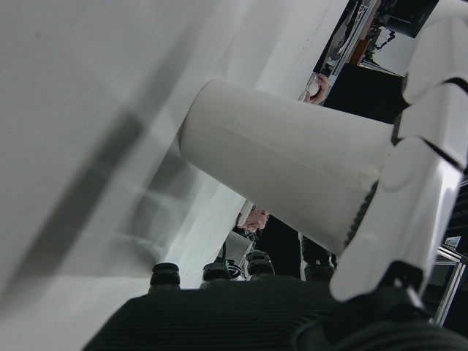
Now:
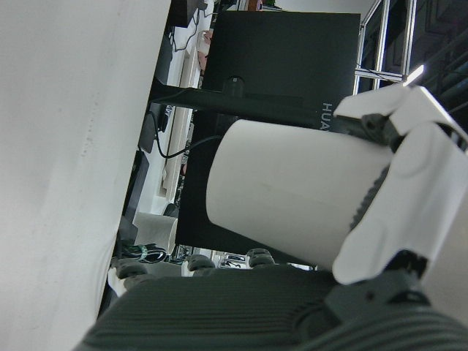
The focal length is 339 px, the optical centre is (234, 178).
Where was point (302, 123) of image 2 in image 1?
hidden
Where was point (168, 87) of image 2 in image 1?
hidden
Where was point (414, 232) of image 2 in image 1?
moved
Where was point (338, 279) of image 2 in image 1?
on the gripper
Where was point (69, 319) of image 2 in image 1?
hidden
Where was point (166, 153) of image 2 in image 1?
hidden
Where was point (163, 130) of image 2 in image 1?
hidden
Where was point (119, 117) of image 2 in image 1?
hidden
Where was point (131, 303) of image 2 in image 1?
on the gripper
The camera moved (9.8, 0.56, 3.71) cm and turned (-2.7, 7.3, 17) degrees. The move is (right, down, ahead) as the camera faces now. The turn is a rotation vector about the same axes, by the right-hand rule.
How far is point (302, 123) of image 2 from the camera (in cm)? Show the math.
Same point in image 1: hidden, so can't triangulate
Depth by eye ~ 61.8 cm
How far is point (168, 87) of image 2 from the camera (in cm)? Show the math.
Same point in image 1: hidden, so can't triangulate
Depth by eye ~ 61.9 cm
